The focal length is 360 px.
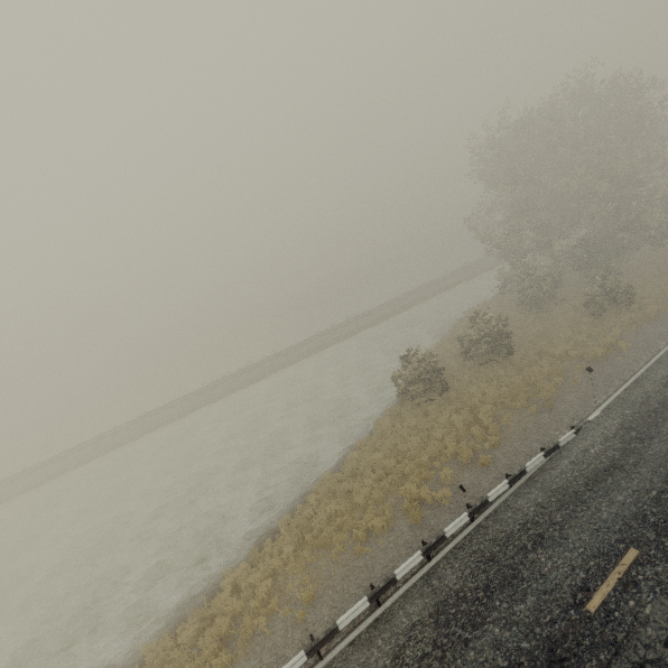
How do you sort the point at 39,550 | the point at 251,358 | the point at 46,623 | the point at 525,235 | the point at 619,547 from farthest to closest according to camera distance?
the point at 251,358 → the point at 525,235 → the point at 39,550 → the point at 46,623 → the point at 619,547

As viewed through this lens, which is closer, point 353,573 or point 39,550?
point 353,573

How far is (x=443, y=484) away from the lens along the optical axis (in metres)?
14.2

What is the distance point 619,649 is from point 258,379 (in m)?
33.2

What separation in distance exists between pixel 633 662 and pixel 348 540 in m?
8.07

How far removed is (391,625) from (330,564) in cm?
326

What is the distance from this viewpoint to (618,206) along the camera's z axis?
2573 cm

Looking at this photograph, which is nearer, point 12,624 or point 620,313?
point 12,624

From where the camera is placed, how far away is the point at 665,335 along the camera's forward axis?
19029mm

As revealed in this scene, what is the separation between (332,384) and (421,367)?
10.4 meters

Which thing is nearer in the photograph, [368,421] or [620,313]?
[368,421]

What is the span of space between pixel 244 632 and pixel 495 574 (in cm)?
751

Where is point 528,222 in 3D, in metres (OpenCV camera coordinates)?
(15.64, -8.93, 29.27)

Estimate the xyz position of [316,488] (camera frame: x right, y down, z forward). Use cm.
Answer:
(-82, 716, 1651)

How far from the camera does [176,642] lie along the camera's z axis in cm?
1162

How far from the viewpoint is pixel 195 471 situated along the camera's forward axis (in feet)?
77.2

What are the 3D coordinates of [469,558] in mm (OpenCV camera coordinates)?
(3993, 6689, 10655)

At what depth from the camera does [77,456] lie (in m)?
31.9

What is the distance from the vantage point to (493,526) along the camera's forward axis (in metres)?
11.4

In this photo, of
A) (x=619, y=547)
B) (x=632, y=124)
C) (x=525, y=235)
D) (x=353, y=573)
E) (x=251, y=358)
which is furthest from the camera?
(x=251, y=358)

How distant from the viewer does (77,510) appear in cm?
2438

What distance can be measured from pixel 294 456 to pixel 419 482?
8.71 meters
